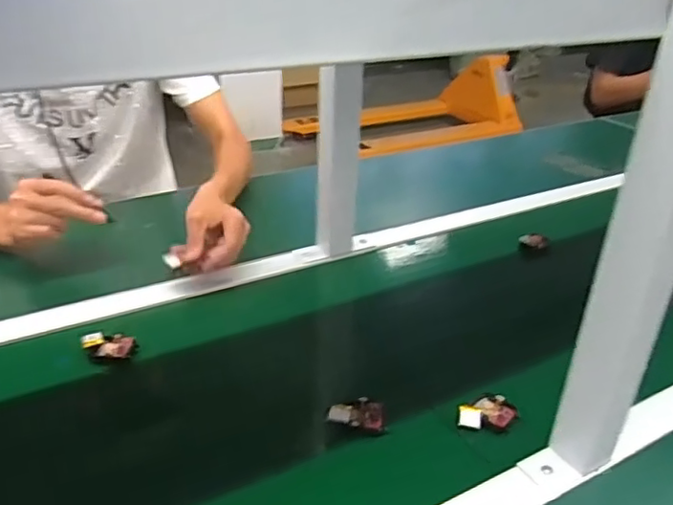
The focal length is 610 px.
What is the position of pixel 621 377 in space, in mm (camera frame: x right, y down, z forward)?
(225, 98, 480)

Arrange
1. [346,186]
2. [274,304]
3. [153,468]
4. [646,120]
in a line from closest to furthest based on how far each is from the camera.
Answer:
[646,120], [346,186], [274,304], [153,468]

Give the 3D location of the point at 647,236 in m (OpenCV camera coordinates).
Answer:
(0.216, -0.011, 0.422)

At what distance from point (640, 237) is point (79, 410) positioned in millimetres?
829

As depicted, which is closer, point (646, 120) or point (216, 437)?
point (646, 120)

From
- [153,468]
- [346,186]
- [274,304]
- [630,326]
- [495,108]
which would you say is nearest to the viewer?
[630,326]

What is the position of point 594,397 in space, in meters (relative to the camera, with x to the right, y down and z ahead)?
(0.211, 0.119, 0.499)

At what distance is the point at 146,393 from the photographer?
963mm

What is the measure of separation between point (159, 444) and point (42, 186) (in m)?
0.461

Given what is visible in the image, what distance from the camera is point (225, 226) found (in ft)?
2.510

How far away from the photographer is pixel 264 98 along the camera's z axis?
9.060 ft

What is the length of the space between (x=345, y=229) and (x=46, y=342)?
386 mm

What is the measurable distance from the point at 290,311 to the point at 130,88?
0.449m

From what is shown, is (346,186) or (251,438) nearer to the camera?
(346,186)

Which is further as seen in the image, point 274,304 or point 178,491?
point 178,491

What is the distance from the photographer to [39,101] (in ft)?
3.002

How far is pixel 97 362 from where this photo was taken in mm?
639

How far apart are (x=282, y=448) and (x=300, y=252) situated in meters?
0.344

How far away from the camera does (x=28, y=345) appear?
630 millimetres

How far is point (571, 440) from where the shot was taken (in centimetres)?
52.2

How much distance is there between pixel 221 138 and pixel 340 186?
297 mm

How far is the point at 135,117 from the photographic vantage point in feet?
3.291

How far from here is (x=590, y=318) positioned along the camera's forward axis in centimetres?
48.0
